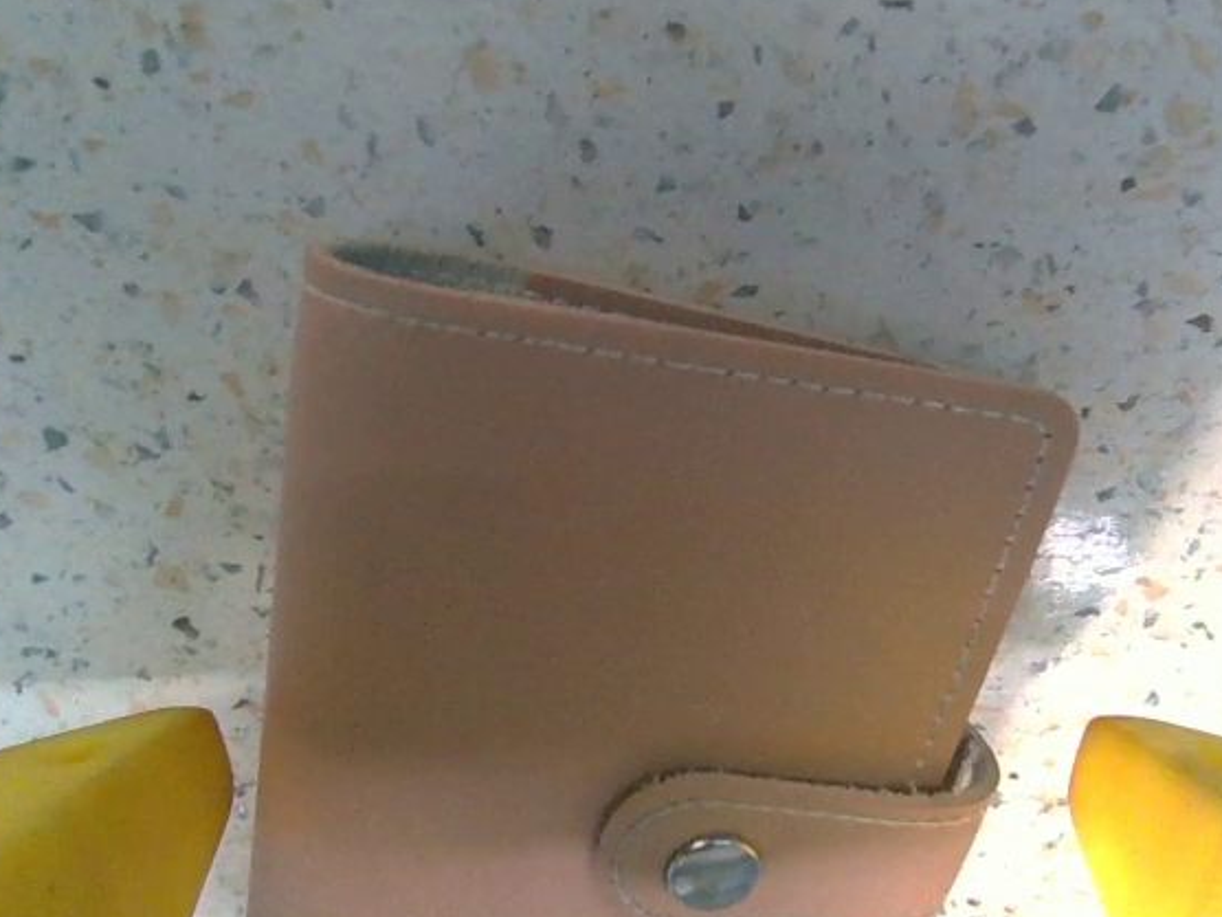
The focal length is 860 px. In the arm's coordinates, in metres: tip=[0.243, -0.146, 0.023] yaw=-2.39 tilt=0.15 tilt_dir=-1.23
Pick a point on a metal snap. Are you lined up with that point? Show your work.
Metal snap: at (713, 869)
Where the gripper would land: (646, 759)
Gap right in the picture ~ 0.007 m
Gap up in the picture ~ -0.008 m
Picture right, in the arm's axes = (cos(yaw), sin(yaw)) = (cos(-2.39), sin(-2.39)) = (-0.731, -0.683)
Picture up, in the arm's axes = (-sin(yaw), cos(yaw)) = (0.683, -0.731)
Move = gap right * picture right + gap up * picture up = 0.007 * (-0.731, -0.683) + (-0.008) * (0.683, -0.731) = (-0.011, 0.001) m
Goal = tip + move = (0.243, -0.146) + (-0.011, 0.001) = (0.232, -0.145) m
Distance to move = sqrt((-0.011)**2 + 0.001**2) = 0.011 m
Lined up (within 0.02 m)? 0.011 < 0.02, so yes
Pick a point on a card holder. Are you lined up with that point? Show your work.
Card holder: at (636, 601)
Where the gripper would land: (646, 759)
Gap right in the picture ~ -0.001 m
Gap up in the picture ~ 0.023 m
Picture right, in the arm's axes = (cos(yaw), sin(yaw)) = (cos(-2.39), sin(-2.39)) = (-0.731, -0.683)
Picture up, in the arm's axes = (-sin(yaw), cos(yaw)) = (0.683, -0.731)
Move = gap right * picture right + gap up * picture up = -0.001 * (-0.731, -0.683) + 0.023 * (0.683, -0.731) = (0.016, -0.016) m
Goal = tip + move = (0.243, -0.146) + (0.016, -0.016) = (0.259, -0.162) m
Distance to move = sqrt(0.016**2 + (-0.016)**2) = 0.023 m
Lined up (within 0.02 m)? 0.023 >= 0.02, so no
